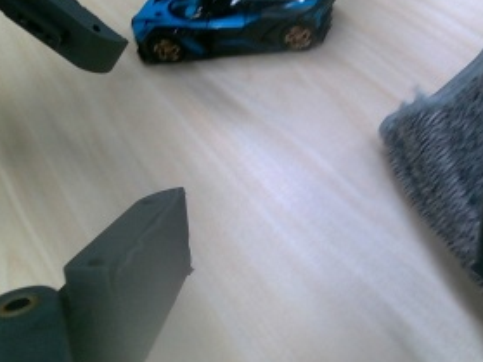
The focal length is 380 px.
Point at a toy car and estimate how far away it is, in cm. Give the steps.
Position in the image: (208, 16)
Opposite edges: (132, 19), (329, 19)
Apparent span = 329 - 132 = 197 px
Physical span ~ 13.0 cm
Distance = focal length * physical span / apparent span = 380 * 13.0 / 197 = 25.1 cm
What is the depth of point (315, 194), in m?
0.194
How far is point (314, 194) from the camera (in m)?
0.194
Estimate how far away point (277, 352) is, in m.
0.158
